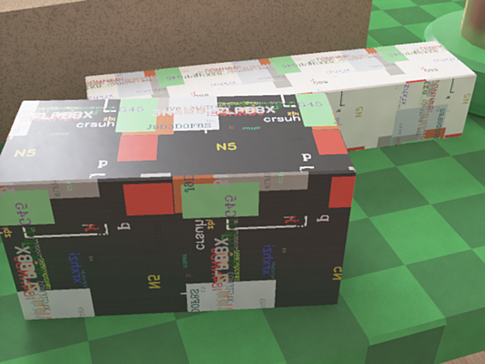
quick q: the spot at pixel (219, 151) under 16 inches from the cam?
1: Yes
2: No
1
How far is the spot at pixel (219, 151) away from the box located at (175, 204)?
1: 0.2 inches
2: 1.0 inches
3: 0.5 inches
2
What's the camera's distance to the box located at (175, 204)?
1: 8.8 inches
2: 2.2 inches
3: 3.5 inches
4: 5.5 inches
1
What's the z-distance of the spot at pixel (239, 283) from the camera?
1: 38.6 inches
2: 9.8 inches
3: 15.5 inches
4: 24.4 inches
2
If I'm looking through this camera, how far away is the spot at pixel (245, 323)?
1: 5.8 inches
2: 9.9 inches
2
